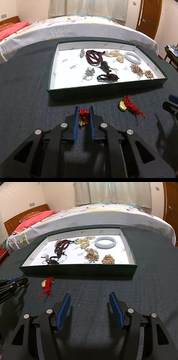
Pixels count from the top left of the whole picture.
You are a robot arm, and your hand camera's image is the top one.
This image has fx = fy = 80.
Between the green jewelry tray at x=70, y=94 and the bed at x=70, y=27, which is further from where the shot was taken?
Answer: The more distant is the bed.
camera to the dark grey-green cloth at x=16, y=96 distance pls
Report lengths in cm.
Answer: The depth is 13.9 cm.
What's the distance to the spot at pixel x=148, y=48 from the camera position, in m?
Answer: Maybe 0.490 m.
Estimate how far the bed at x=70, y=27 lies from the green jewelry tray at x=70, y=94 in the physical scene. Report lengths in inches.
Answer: Close to 18.0 in.
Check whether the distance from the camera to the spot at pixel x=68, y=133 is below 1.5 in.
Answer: no
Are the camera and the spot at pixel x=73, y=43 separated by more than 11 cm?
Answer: yes
